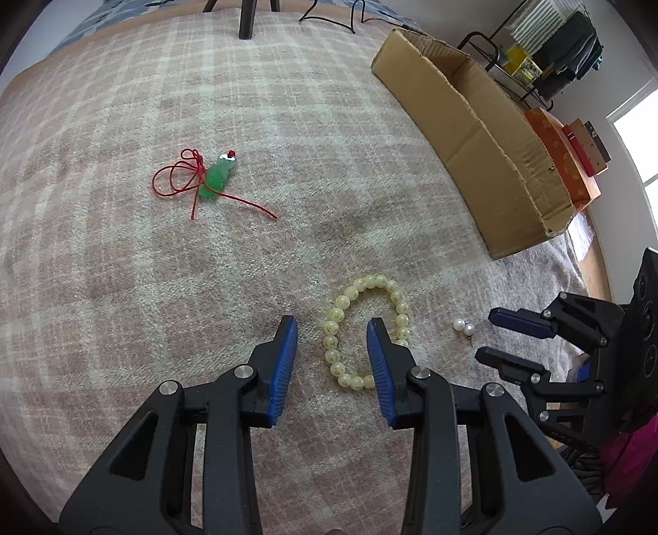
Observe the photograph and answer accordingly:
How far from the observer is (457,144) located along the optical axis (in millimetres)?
183

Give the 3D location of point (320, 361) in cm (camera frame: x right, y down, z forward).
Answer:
(-0.5, 5.3, 12.5)

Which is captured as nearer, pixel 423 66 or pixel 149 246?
pixel 149 246

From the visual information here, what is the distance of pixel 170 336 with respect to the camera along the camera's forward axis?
104 mm

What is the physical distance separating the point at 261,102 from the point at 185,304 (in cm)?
15.6

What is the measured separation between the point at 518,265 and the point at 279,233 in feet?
0.759

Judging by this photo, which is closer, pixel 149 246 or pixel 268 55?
pixel 149 246

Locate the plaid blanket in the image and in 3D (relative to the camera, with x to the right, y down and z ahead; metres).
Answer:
(165, 288), at (-0.084, 0.015, 0.110)

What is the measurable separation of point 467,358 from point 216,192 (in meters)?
0.199

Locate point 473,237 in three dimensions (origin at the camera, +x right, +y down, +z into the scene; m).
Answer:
(0.123, -0.019, 0.192)

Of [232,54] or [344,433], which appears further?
[232,54]

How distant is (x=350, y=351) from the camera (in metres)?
0.131

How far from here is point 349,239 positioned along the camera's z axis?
15.1 cm

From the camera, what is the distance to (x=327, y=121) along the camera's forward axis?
17.8cm

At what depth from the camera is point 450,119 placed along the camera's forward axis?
6.91 inches

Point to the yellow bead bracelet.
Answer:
[330, 328]

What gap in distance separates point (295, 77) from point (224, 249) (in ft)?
0.574

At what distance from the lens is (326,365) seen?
12.5cm

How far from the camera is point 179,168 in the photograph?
13.0 cm
